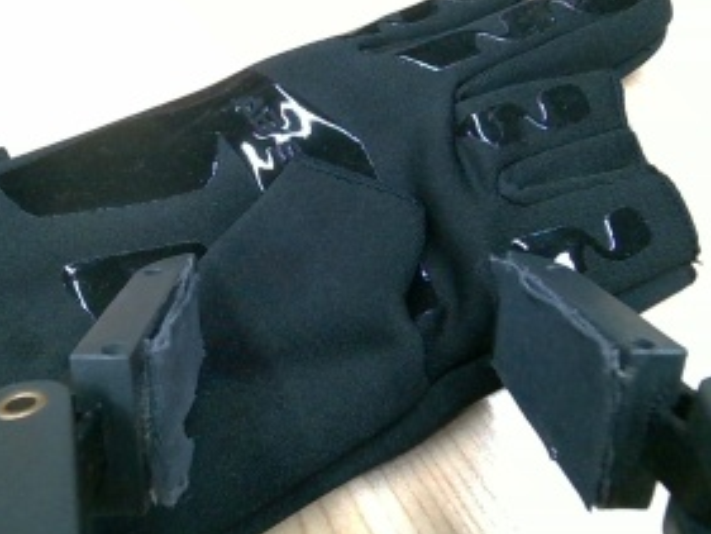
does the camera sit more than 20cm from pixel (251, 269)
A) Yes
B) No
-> B)
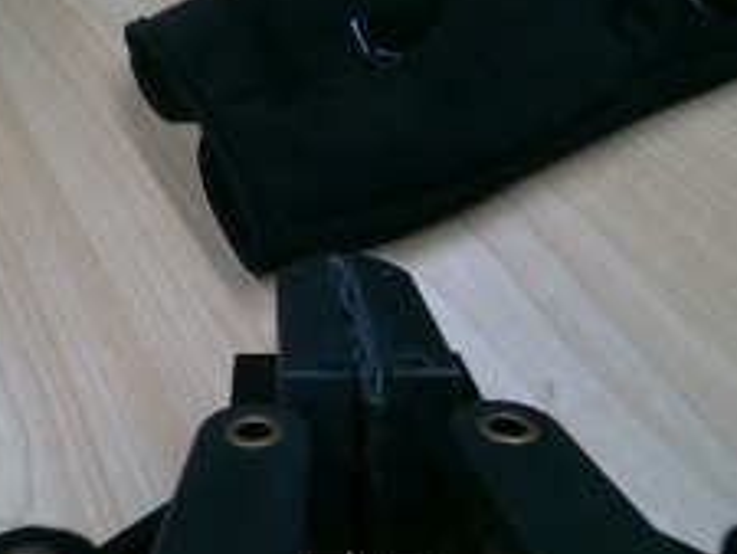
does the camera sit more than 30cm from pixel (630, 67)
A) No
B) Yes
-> A)
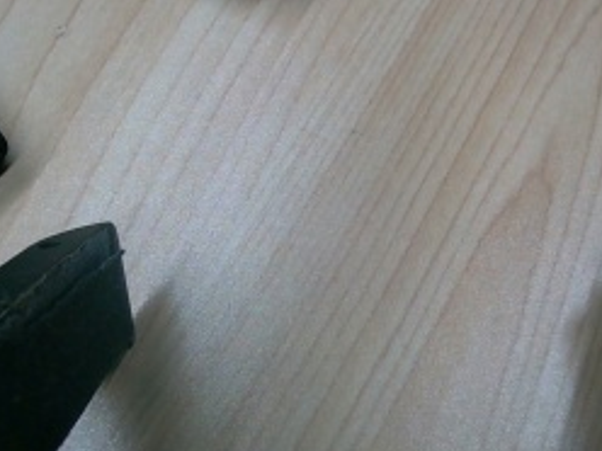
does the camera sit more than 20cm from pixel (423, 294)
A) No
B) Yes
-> A)
